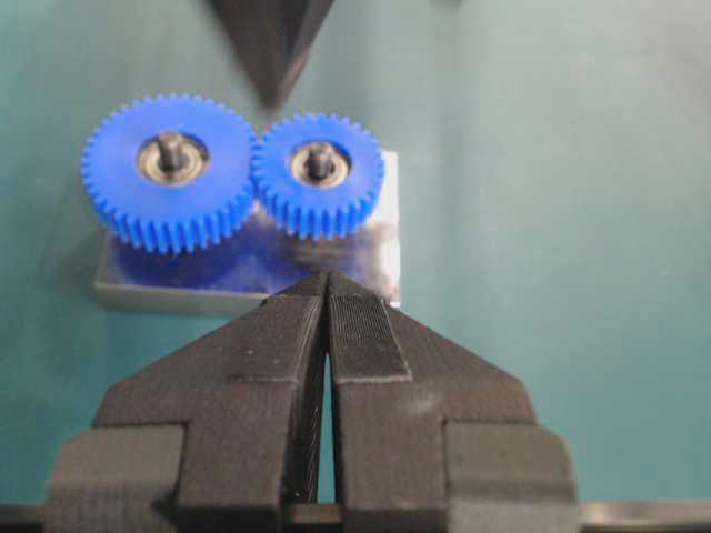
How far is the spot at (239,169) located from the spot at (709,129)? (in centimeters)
~30.0 centimeters.
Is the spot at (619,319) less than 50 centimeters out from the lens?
Yes.
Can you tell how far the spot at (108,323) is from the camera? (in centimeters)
~34.3 centimeters.
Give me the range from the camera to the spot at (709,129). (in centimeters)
~43.7 centimeters.
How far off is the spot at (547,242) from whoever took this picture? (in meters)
~0.384 meters.
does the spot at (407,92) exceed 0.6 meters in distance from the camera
No.
